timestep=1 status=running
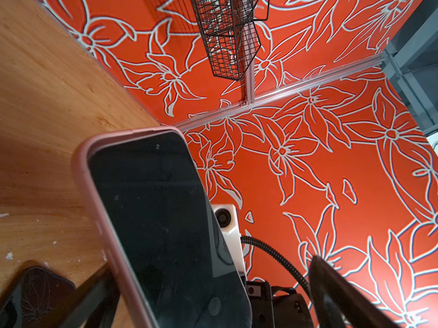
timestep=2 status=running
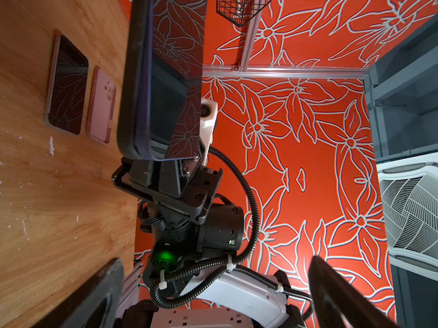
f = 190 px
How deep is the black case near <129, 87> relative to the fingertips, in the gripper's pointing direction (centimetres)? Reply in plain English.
I'd say 3.5 cm.
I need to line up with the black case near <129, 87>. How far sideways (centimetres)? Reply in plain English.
For the black case near <129, 87>: 4.0 cm left.
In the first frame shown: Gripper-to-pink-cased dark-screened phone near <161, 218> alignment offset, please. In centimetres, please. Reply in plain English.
It needs 2.5 cm left and 2.0 cm up.
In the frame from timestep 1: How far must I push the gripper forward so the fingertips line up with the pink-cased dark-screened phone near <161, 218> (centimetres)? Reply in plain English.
Around 1.1 cm forward.
